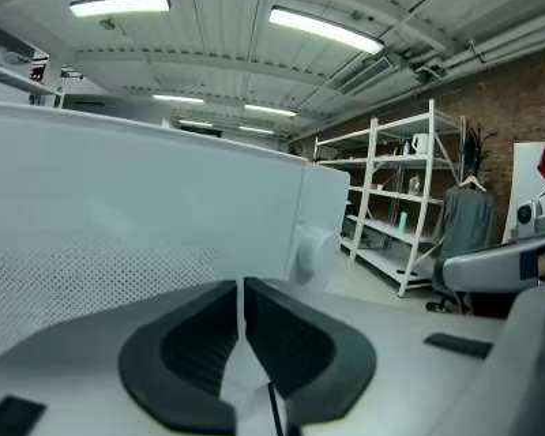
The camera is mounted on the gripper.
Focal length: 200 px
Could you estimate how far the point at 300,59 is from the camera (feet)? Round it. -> 9 ft
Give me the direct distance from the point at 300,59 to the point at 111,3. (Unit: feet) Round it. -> 9 ft
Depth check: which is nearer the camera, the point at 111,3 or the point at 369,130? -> The point at 111,3
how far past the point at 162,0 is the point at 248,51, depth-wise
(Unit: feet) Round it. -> 5 ft
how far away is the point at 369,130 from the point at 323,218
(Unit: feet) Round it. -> 10 ft
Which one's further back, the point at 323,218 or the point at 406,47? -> The point at 406,47
